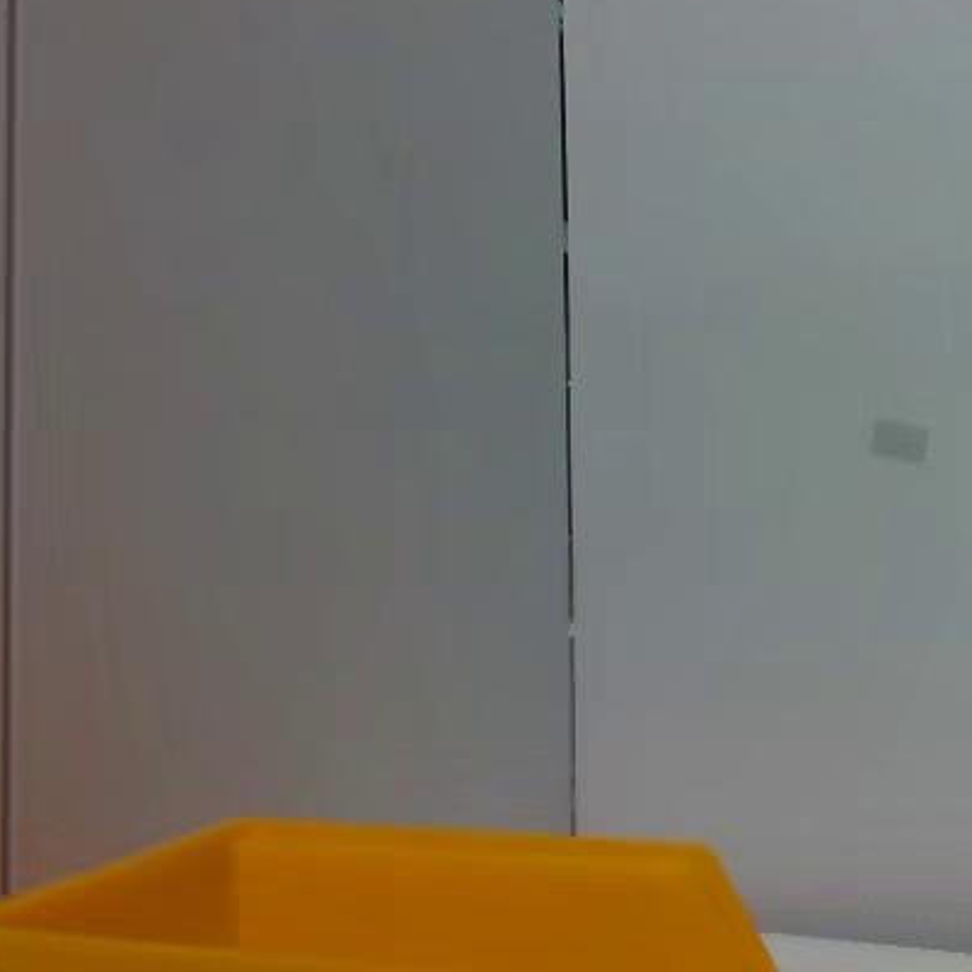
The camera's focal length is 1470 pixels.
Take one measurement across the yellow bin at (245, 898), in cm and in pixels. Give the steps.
Actual size ≈ 21.6 cm
Edge pixels: (20, 895), (736, 895)
Apparent size = 736 − 20 = 716 px
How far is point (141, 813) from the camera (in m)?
0.552
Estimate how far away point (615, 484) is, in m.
0.871
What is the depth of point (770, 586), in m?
0.836
